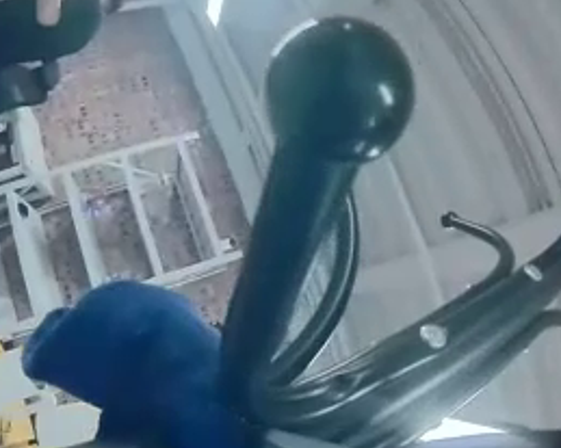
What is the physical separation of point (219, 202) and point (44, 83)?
177.1 cm

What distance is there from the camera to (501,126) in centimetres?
150.0

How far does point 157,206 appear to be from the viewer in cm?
277.0

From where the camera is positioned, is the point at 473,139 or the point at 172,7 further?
the point at 172,7

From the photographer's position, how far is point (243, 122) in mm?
3126

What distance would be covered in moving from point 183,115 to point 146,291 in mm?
3342

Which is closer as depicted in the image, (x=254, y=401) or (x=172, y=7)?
(x=254, y=401)

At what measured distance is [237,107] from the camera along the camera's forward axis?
3.156m

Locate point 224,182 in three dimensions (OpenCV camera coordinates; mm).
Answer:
(-526, -397, 3082)

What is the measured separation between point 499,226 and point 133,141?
2.921 m

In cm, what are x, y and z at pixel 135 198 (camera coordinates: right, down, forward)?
(-99.2, -19.8, 211.9)

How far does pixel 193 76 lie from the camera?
3.251m

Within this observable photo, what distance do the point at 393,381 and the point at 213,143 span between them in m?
3.216

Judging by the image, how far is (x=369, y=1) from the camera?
72.70 inches

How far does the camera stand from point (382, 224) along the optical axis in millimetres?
2436

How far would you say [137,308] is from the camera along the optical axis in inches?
4.00
